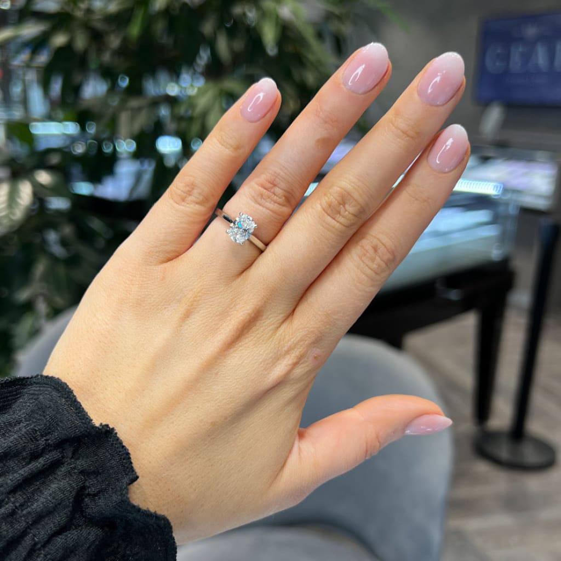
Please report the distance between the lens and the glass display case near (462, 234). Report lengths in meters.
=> ~2.865 m
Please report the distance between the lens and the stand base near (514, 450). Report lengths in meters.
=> ~3.435 m
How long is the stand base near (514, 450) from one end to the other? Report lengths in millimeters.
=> ~342 mm
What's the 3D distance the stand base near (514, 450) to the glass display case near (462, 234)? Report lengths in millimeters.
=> ~1093 mm
